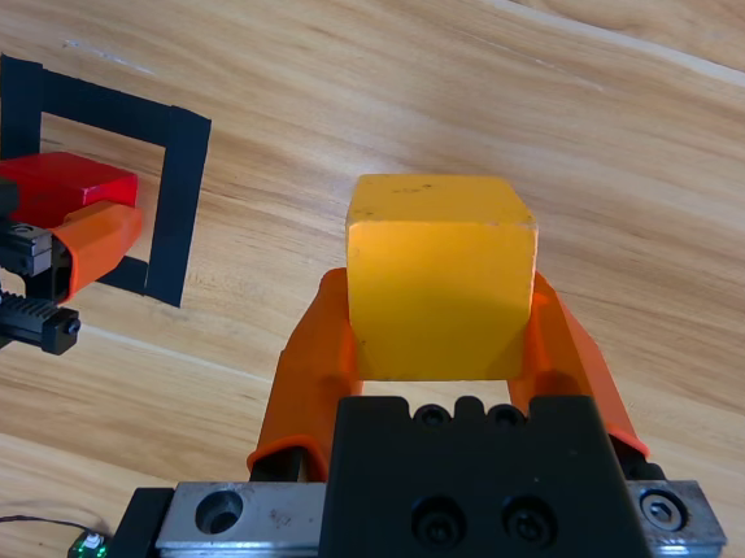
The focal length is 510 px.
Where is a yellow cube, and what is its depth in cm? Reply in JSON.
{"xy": [441, 245], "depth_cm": 11.3}
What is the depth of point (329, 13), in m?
0.22
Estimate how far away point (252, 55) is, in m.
0.23
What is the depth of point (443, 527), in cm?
6.7
